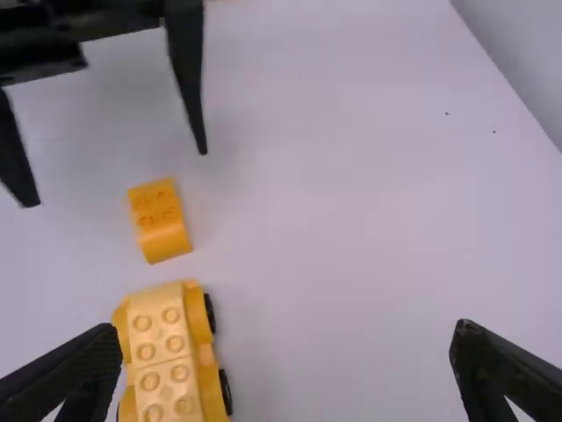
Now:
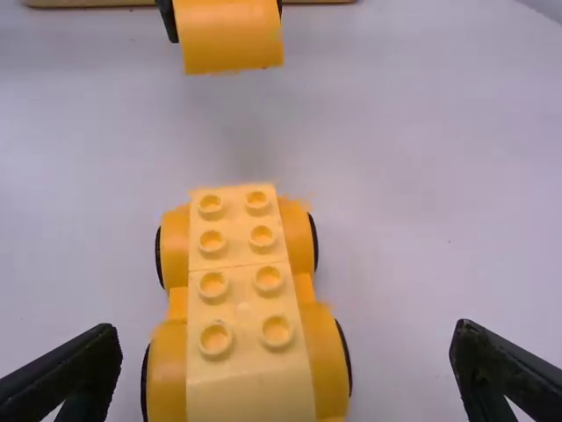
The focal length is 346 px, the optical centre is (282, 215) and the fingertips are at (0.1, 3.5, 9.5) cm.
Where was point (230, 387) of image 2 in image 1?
out of view
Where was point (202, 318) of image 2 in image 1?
[143, 402]
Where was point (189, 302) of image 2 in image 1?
[135, 391]
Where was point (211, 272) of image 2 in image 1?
[146, 372]
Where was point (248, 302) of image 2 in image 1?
[168, 388]
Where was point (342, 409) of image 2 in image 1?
out of view
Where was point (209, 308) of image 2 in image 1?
[146, 393]
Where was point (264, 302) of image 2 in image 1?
[177, 387]
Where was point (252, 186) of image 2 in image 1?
[165, 302]
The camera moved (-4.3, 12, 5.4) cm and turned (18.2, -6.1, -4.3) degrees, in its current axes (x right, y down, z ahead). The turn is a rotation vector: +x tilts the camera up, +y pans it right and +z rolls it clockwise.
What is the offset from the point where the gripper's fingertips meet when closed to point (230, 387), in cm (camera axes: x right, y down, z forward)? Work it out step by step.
Same point in image 1: out of view, so can't triangulate
Depth ≈ 8.6 cm
Right of the camera = (x - centre x) × depth / focal length = (230 - 282) × 8.6 / 346 = -1.3 cm
Down from the camera = (y - centre y) × depth / focal length = (387 - 215) × 8.6 / 346 = 4.3 cm
Offset = (right, down, depth) - fingertips = (-1.3, 4.3, 8.6) - (0.1, 3.5, 9.5) = (-1.4, 0.8, -0.9) cm
Between the fingers? yes
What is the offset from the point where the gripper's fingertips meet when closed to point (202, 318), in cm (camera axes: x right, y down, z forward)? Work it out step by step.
Same point in image 1: (143, 402)
Lens distortion: small
Without the rotation = (143, 402) rotated by (-18.2, 6.1, 4.3) degrees = (133, 552)
Parallax in y = 552 - 318 = 234 px
Pixels from centre = 552 - 215 = 337 px
Depth = (focal length × move down - pixels from centre × move ahead) / parallax = (346 × 12 - 337 × 5.4) / 234 = (4152 - 1819.8) / 234 = 2332.2 / 234 = 10.0 cm
Right of the camera = (x - centre x) × depth / focal length = (202 - 282) × 10.0 / 346 = -2.3 cm
Down from the camera = (y - centre y) × depth / focal length = (318 - 215) × 10.0 / 346 = 3.0 cm
Offset = (right, down, depth) - fingertips = (-2.3, 3.0, 10.0) - (0.1, 3.5, 9.5) = (-2.4, -0.5, 0.5) cm
Between the fingers? maybe
